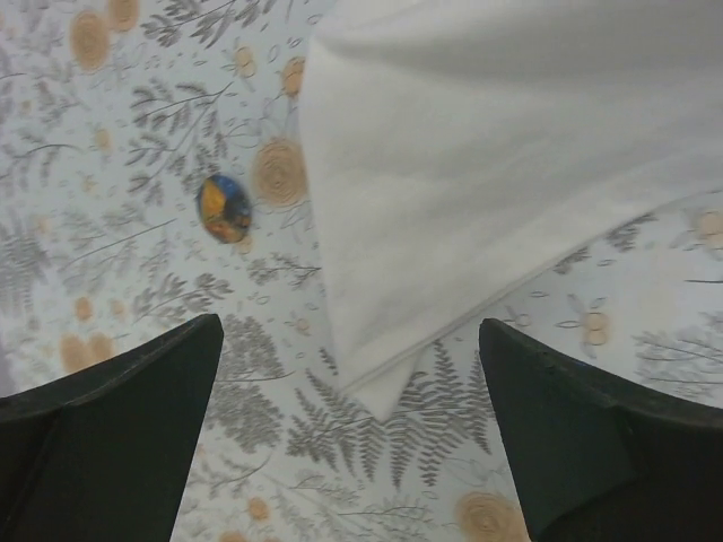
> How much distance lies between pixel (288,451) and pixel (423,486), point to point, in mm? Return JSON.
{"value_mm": 96}
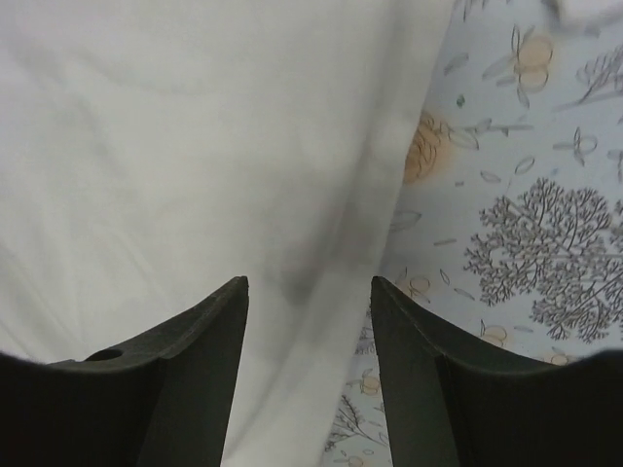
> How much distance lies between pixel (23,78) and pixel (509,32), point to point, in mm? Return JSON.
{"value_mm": 211}
